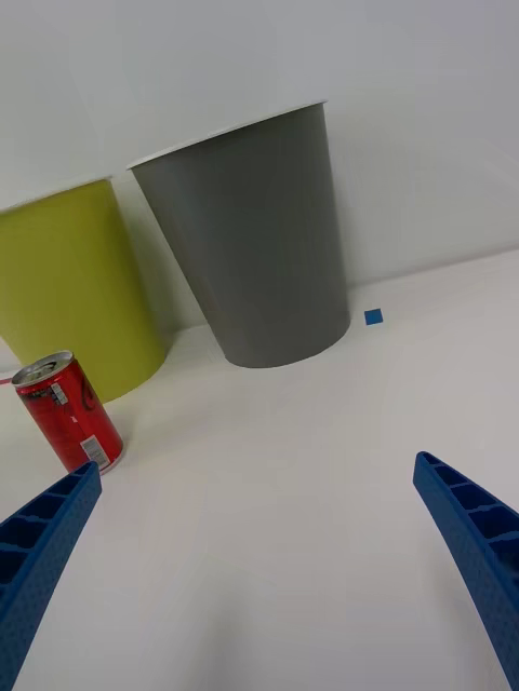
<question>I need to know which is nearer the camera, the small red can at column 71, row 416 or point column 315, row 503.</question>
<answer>point column 315, row 503</answer>
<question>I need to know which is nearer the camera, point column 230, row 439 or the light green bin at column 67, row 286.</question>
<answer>point column 230, row 439</answer>
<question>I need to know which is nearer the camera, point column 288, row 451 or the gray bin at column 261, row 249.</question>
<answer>point column 288, row 451</answer>
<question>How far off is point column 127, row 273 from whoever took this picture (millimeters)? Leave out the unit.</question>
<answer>486</answer>
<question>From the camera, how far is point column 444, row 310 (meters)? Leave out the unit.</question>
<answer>0.455</answer>
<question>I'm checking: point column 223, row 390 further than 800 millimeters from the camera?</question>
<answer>nope</answer>
